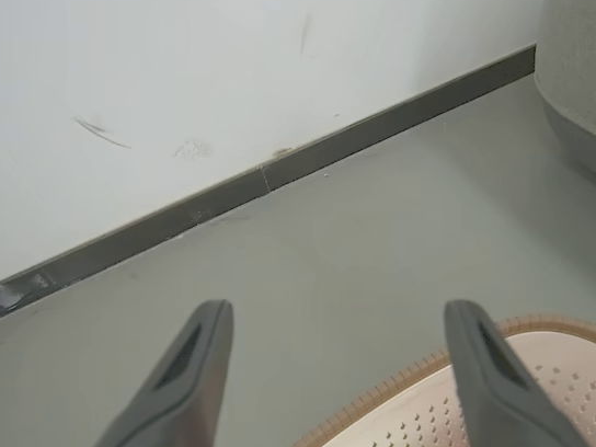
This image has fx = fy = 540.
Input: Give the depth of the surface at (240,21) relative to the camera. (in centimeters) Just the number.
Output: 67
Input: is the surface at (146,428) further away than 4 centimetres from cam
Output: yes
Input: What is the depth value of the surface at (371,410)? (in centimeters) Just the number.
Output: 37
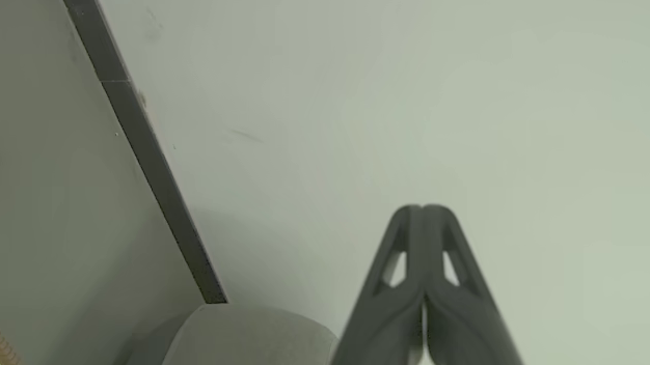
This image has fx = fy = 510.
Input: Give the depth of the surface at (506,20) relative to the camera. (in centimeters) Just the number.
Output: 42
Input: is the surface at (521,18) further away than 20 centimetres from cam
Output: yes
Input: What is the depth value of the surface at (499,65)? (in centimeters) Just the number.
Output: 45
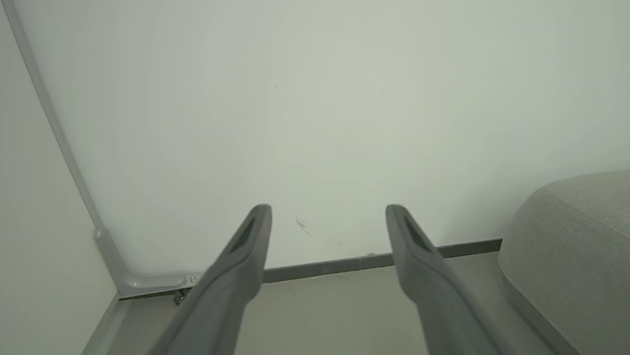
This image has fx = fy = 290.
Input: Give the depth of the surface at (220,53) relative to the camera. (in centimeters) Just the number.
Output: 66
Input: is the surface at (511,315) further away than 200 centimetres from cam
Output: no
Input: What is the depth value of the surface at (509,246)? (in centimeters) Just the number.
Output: 66
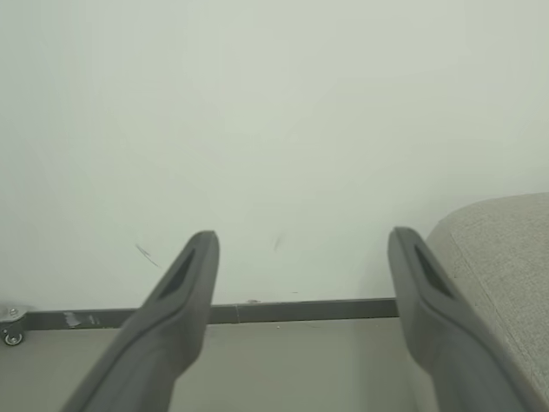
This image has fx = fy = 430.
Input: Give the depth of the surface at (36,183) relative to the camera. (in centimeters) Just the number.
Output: 85
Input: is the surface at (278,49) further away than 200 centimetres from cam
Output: no
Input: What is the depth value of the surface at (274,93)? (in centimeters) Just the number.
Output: 74
